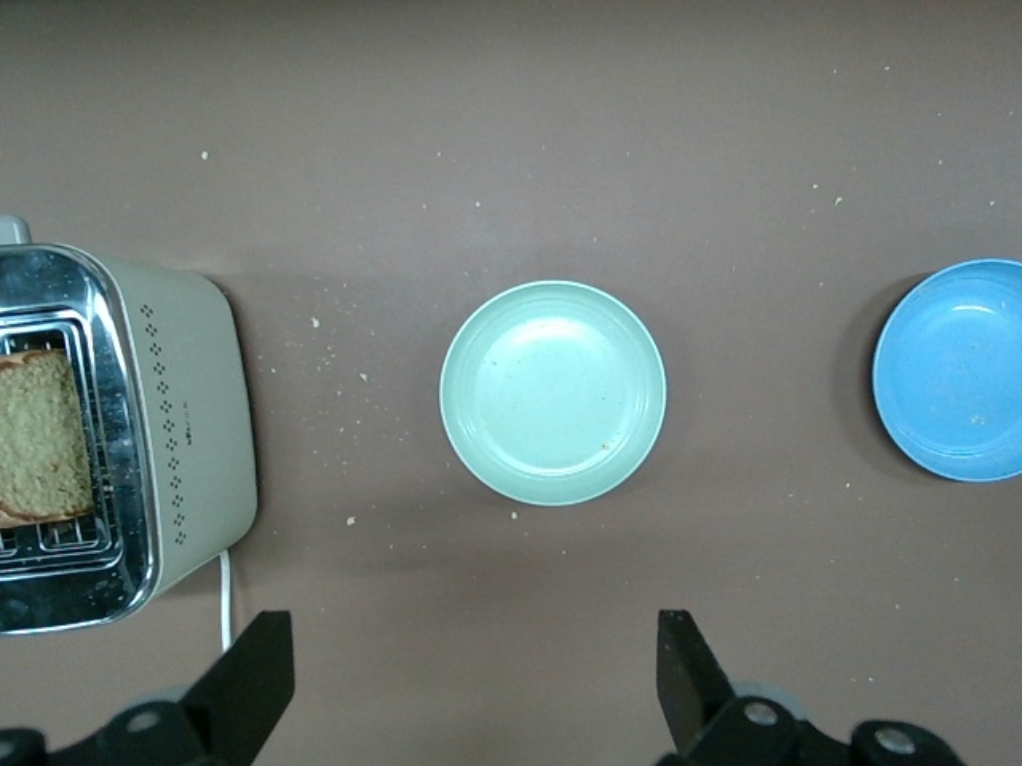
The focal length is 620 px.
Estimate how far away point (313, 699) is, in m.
0.584
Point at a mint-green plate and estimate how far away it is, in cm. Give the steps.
Location: (553, 393)
Edges: (439, 394), (666, 394)
Size in pixels = 666 - 439 = 227 px
Physical size ≈ 19.9 cm
Distance = focal length × physical size / size in pixels = 620 × 19.9 / 227 = 54.4 cm
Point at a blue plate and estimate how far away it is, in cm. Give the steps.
Location: (954, 369)
Edges: (946, 268), (946, 477)
Size in pixels = 477 - 268 = 209 px
Physical size ≈ 18.7 cm
Distance = focal length × physical size / size in pixels = 620 × 18.7 / 209 = 55.5 cm
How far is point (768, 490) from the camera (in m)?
0.572
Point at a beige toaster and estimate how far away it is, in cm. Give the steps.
Location: (178, 433)
Edges: (129, 264), (129, 615)
Size in pixels = 615 - 264 = 351 px
Physical size ≈ 23.2 cm
Distance = focal length × physical size / size in pixels = 620 × 23.2 / 351 = 41.0 cm
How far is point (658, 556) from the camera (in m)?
0.576
